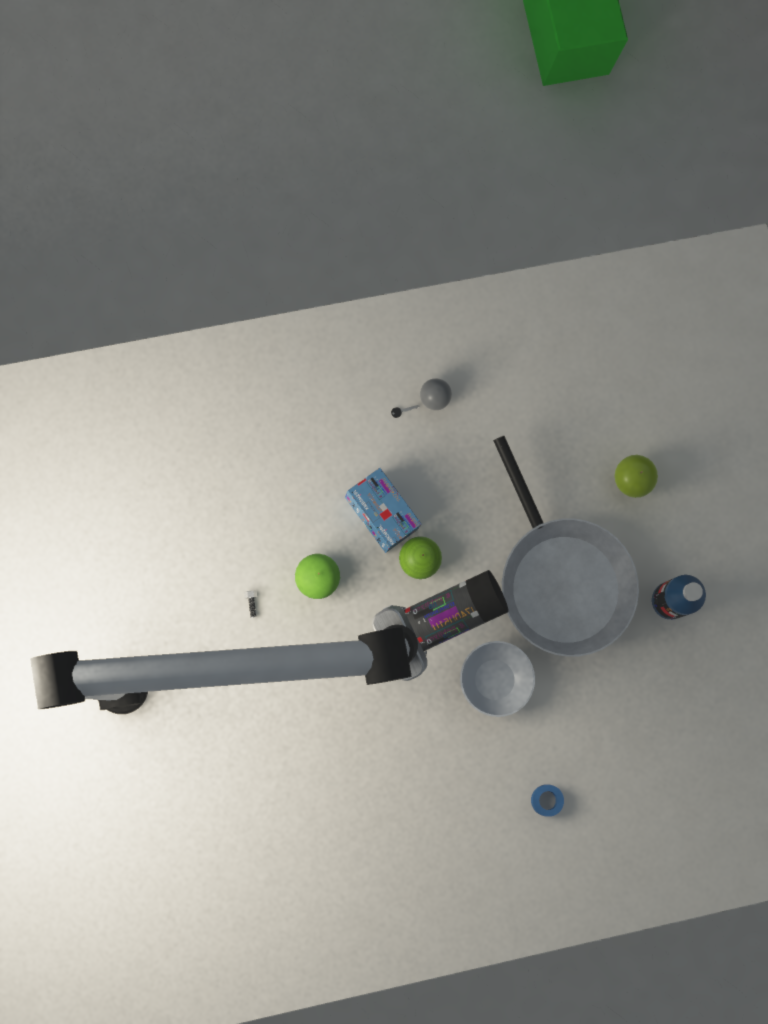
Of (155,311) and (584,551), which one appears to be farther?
(155,311)

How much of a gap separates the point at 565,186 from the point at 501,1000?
1.784m

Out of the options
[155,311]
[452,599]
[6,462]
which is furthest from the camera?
[155,311]

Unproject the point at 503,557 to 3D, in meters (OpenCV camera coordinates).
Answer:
(0.209, 0.080, 3.049)

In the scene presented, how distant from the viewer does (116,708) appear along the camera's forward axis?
2.852 meters

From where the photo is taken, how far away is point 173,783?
9.657 feet

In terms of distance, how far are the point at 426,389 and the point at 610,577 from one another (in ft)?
1.513

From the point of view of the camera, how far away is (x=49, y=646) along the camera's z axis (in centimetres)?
295.9

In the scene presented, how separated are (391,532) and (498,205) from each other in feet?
3.976

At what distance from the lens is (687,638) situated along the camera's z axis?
10.025ft

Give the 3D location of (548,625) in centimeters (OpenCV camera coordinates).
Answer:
(28.6, 19.8, 303.4)

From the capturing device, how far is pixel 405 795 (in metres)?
2.974

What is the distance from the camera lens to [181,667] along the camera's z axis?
97.84 inches

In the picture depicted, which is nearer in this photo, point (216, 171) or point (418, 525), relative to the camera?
point (418, 525)

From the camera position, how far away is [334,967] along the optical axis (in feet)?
9.584

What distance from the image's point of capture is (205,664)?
2491 mm

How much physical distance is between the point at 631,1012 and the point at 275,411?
5.071 ft
